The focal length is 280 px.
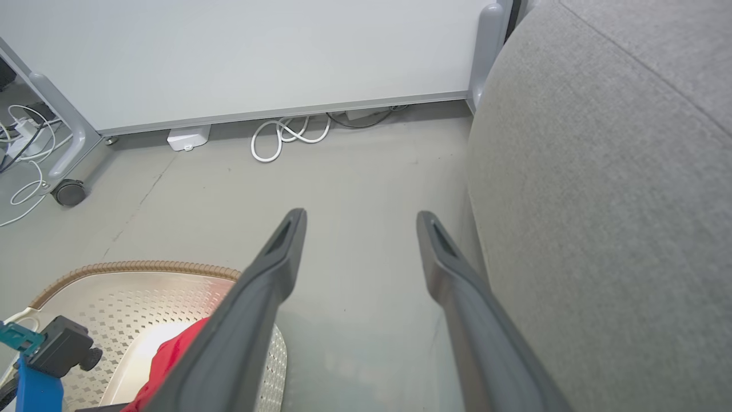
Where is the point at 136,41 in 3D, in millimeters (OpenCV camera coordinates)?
(-442, -317, 524)

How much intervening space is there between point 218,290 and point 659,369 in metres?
0.36

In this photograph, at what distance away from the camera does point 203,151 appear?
0.71 meters

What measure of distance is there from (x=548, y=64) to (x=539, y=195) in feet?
0.32

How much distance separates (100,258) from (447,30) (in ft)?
2.60

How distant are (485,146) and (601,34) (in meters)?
0.14

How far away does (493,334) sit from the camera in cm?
6.1

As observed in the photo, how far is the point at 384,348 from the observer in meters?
0.38

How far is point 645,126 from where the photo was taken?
12.5 centimetres

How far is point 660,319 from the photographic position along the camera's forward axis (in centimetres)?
10.1

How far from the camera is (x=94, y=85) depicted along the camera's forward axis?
595mm

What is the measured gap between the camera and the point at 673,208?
10.6cm

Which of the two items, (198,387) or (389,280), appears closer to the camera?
(198,387)

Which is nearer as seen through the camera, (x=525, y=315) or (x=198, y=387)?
(x=198, y=387)

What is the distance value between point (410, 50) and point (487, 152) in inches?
13.69

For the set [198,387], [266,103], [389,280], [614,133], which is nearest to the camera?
[198,387]

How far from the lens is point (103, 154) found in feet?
2.47

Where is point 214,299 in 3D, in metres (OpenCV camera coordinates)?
(-0.183, 0.119, 0.341)

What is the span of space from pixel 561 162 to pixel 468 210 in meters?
0.34

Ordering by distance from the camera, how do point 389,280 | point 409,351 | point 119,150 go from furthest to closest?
1. point 119,150
2. point 389,280
3. point 409,351

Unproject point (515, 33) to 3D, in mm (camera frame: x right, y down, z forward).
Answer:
(152, -169, 271)

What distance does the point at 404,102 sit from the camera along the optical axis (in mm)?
623

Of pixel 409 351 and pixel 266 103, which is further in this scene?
pixel 266 103
